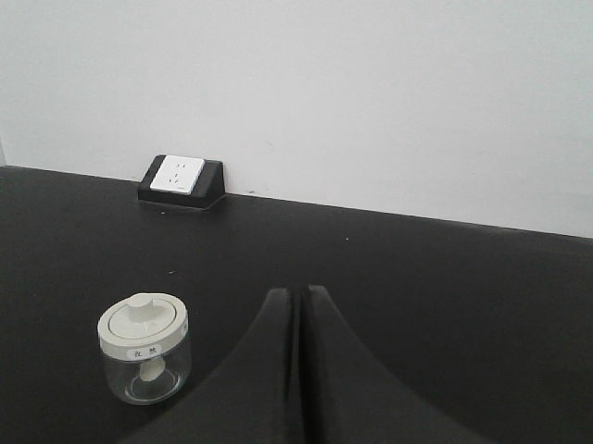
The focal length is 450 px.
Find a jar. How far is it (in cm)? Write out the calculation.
Location: (143, 328)
Edge pixels: (138, 293), (153, 402)
Size in the image = sqrt((153 - 138)**2 + (402 - 293)**2) = 110 px
True size ~ 10.4 cm
Depth = focal length * true size / size in the image = 450 * 10.4 / 110 = 42.5 cm
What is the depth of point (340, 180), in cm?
85.6
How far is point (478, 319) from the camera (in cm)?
56.2
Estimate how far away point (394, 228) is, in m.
0.789
